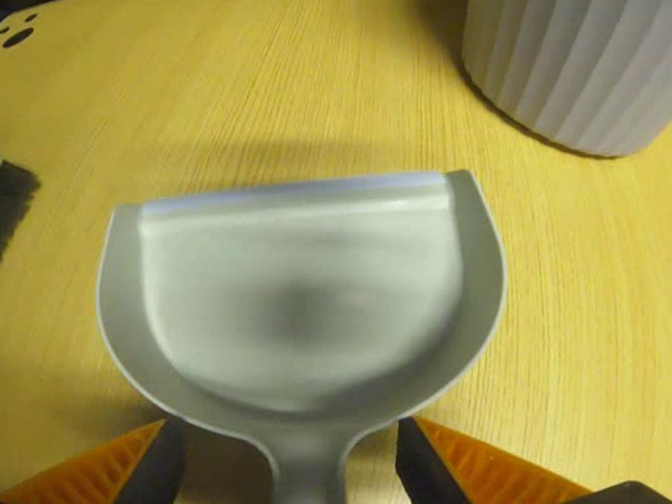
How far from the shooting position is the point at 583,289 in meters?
0.21

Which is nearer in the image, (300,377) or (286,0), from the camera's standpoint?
(300,377)

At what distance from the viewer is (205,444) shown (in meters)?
0.17

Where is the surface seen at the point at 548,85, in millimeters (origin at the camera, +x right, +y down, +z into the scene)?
(124, -106, 200)

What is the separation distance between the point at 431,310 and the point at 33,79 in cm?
39.2

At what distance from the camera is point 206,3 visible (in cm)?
31.2

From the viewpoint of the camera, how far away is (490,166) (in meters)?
0.24

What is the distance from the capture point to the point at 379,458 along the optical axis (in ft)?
0.55

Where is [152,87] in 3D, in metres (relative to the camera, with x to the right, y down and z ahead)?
(-0.131, -0.139, 0.264)

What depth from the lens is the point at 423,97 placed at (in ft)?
0.85

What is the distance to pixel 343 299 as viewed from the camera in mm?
195

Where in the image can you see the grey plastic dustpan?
[300,295]

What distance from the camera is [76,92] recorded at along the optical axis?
10.49 inches

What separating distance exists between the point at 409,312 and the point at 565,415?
0.11 metres

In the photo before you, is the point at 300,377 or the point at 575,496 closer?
the point at 575,496

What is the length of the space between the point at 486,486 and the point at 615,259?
7.40 inches

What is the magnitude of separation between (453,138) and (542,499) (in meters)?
0.22

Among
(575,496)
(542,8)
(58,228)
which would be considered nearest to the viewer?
(575,496)
